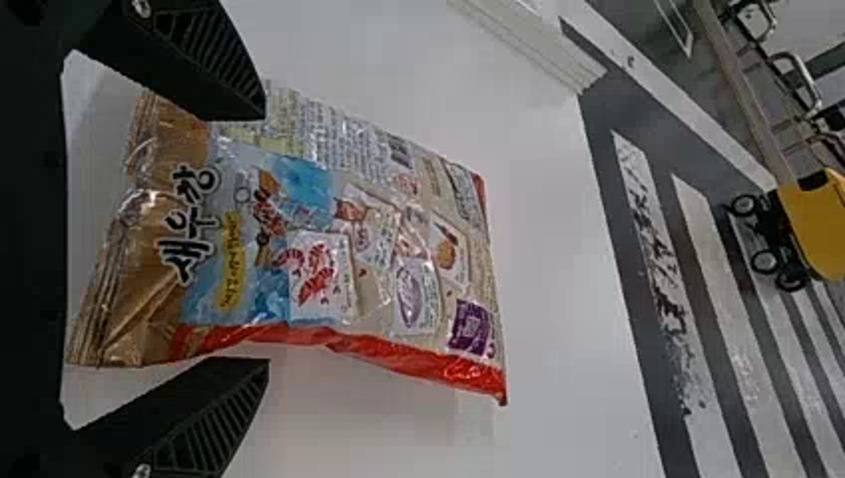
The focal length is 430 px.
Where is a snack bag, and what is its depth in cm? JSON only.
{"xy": [297, 232], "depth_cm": 18.0}
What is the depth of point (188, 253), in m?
0.166
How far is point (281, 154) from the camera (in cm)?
20.2
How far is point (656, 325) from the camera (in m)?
2.058
